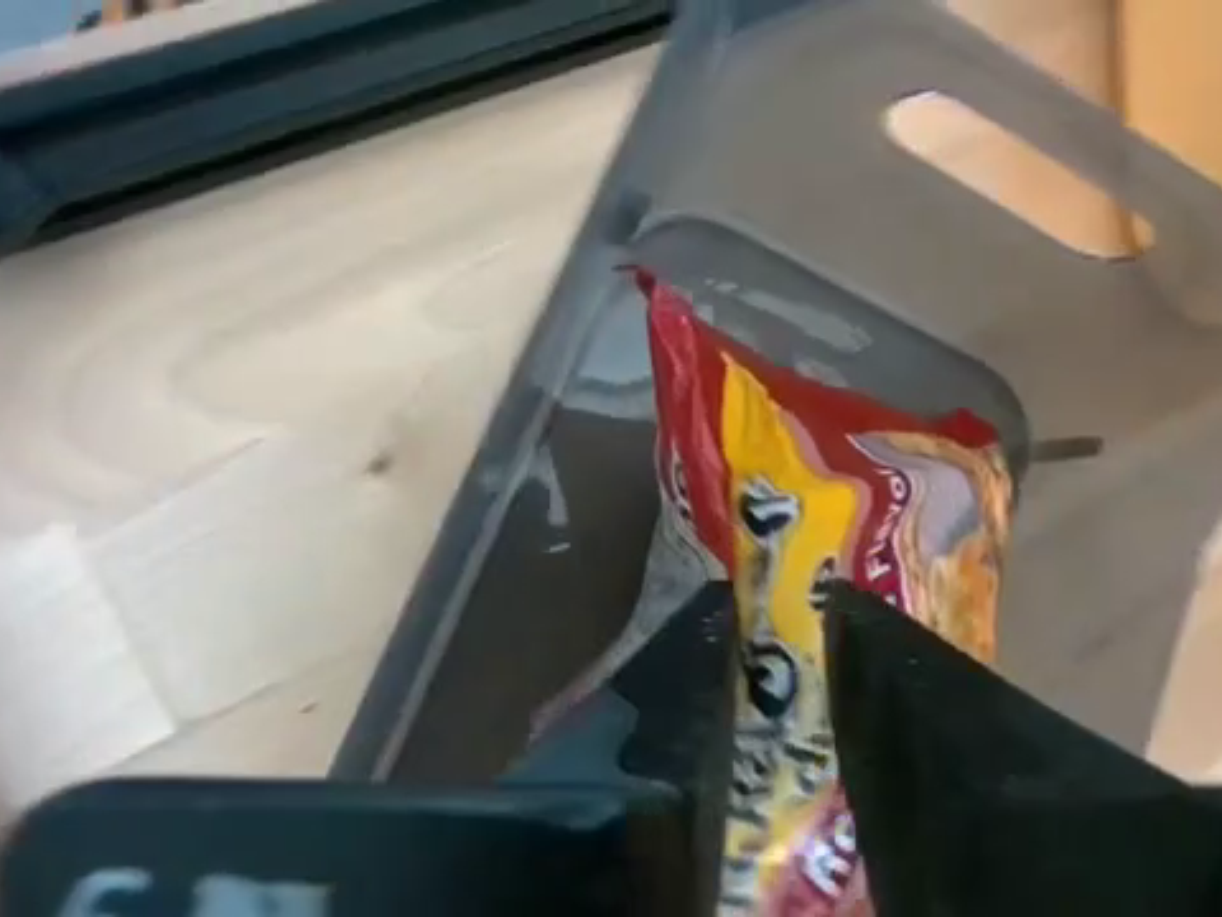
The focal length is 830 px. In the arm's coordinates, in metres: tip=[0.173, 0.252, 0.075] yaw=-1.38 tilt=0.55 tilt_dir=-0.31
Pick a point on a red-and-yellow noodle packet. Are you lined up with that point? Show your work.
Red-and-yellow noodle packet: at (826, 487)
Spot straight below the gripper: (643, 596)
Error right in the picture ≈ 0.006 m
Error up in the picture ≈ 0.016 m
Picture right, in the arm's axes = (cos(yaw), sin(yaw)) = (cos(-1.38), sin(-1.38)) = (0.190, -0.982)
Picture up, in the arm's axes = (-sin(yaw), cos(yaw)) = (0.982, 0.190)
Move = error right · picture right + error up · picture up = 0.006 · (0.190, -0.982) + 0.016 · (0.982, 0.190) = (0.017, -0.003) m
Target = tip + move = (0.173, 0.252) + (0.017, -0.003) = (0.190, 0.249) m
Distance to move = √(0.017² + (-0.003)²) = 0.017 m
Lined up (within 0.02 m)? 0.017 < 0.02, so yes
